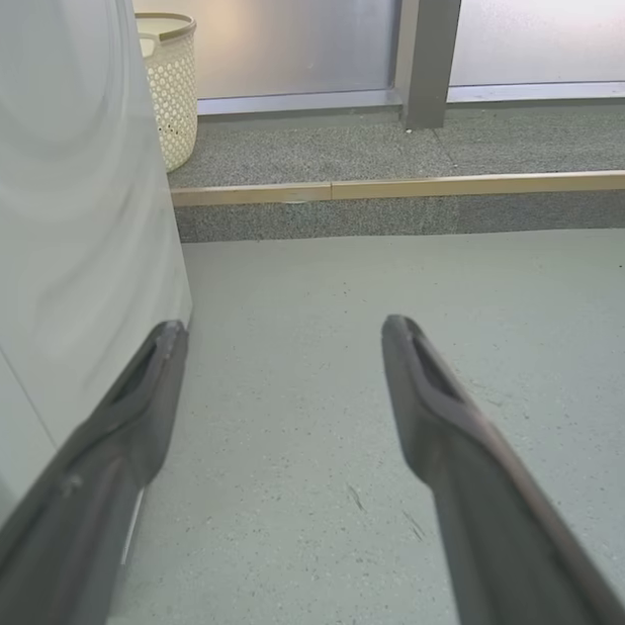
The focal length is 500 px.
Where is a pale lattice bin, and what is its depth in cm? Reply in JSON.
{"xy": [167, 30], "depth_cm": 84.7}
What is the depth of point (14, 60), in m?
0.338
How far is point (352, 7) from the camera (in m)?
1.057
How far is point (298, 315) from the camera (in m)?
0.861
